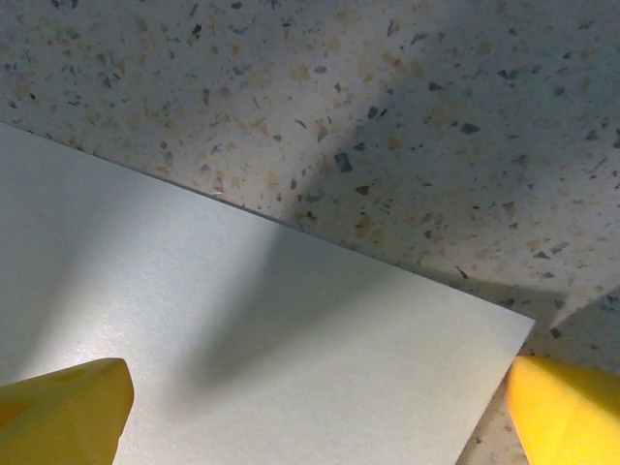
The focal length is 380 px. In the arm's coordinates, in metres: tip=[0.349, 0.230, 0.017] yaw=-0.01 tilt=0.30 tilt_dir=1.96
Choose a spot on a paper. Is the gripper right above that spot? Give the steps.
Paper: at (276, 346)
Where the gripper would land: (320, 363)
Gap right in the image ≈ -0.011 m
Gap up in the image ≈ 0.004 m
Image right, in the arm's axes = (cos(yaw), sin(yaw)) = (cos(-0.01), sin(-0.01)) = (1.000, -0.010)
Image up, in the arm's axes = (-sin(yaw), cos(yaw)) = (0.010, 1.000)
Move = gap right * image right + gap up * image up = -0.011 * (1.000, -0.010) + 0.004 * (0.010, 1.000) = (-0.011, 0.004) m
Target = tip + move = (0.349, 0.230) + (-0.011, 0.004) = (0.338, 0.234) m
Length of the move = sqrt((-0.011)^2 + 0.004^2) = 0.012 m
Lined up (within 0.02 m)? 0.012 < 0.02, so yes
